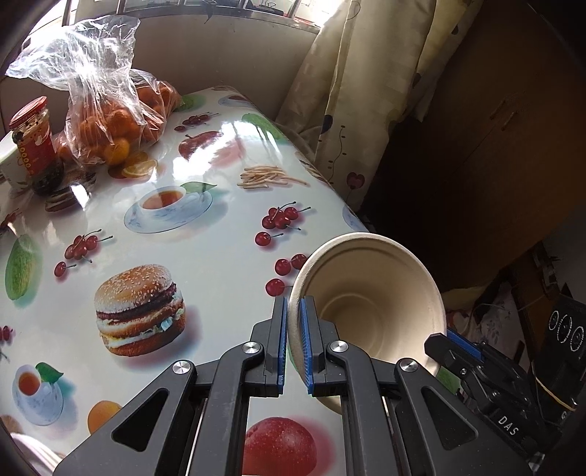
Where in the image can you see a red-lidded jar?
(35, 143)

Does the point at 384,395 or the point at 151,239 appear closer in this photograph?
the point at 384,395

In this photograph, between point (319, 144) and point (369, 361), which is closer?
point (369, 361)

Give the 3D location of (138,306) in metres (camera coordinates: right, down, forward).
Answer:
(-0.141, 0.056, 0.169)

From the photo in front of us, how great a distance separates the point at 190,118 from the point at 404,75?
0.42m

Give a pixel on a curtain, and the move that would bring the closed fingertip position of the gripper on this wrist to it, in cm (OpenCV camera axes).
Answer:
(351, 102), offset (11.8, -31.8, 23.8)

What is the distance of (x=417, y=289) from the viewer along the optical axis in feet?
0.53

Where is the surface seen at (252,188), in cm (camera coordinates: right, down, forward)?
(-5.0, -7.4, 28.2)

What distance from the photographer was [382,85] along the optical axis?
1.079 feet

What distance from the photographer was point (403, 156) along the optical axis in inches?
29.51

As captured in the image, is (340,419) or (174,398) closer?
(174,398)

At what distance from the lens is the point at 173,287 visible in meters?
0.19

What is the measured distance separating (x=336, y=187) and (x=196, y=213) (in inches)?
13.58

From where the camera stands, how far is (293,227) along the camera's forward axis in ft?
0.88

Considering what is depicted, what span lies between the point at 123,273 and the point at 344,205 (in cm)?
29.5

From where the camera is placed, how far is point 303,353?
0.356ft

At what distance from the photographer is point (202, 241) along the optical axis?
0.23 m

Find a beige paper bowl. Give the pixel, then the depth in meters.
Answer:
[370,297], 0.181 meters

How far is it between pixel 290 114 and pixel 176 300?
59.6 centimetres

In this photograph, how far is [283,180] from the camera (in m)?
0.30

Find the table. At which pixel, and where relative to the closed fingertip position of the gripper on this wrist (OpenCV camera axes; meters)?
(205, 256), offset (-0.087, -0.024, 0.088)
